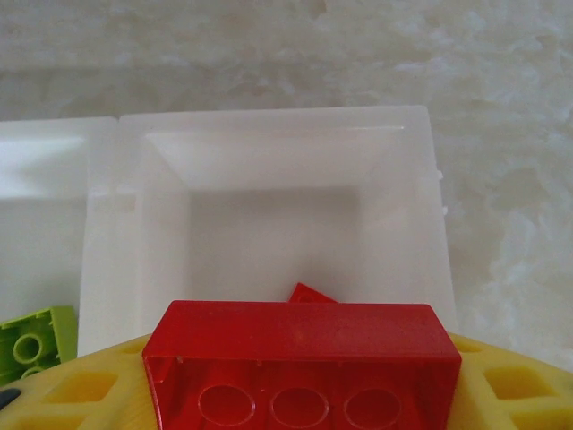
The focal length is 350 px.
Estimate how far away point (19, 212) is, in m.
0.197
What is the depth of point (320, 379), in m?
0.060
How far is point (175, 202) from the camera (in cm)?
17.2
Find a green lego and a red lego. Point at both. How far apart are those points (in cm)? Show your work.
Green lego: pixel (38, 340), depth ≈ 16.7 cm
Red lego: pixel (237, 365), depth ≈ 6.0 cm
Offset in the image plane ≈ 11.6 cm
Depth offset = 16.7 - 6.0 = 10.7 cm
Straight-line distance = sqrt(offset in the image plane^2 + depth offset^2) = sqrt(11.6^2 + 10.7^2) = 15.8 cm
